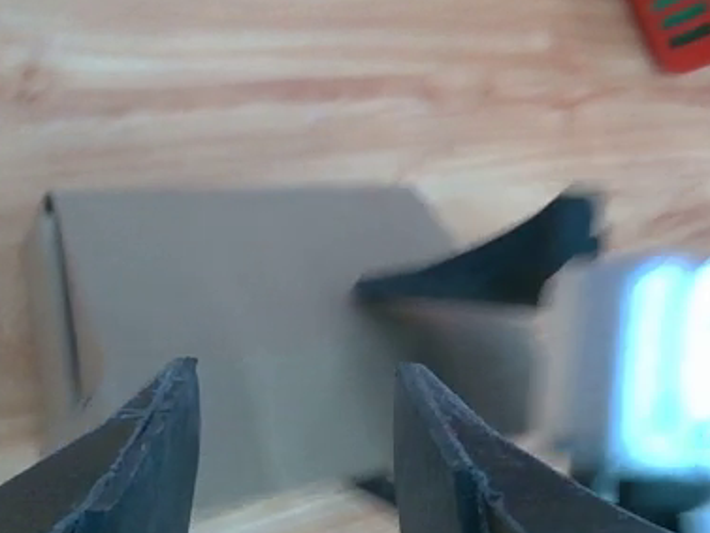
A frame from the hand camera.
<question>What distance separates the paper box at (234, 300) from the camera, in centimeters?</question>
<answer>29.4 centimeters.</answer>
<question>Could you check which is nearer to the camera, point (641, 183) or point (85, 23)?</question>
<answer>Point (85, 23).</answer>
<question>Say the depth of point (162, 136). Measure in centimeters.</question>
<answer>38.9 centimeters.</answer>
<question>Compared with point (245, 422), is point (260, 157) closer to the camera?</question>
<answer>No.</answer>
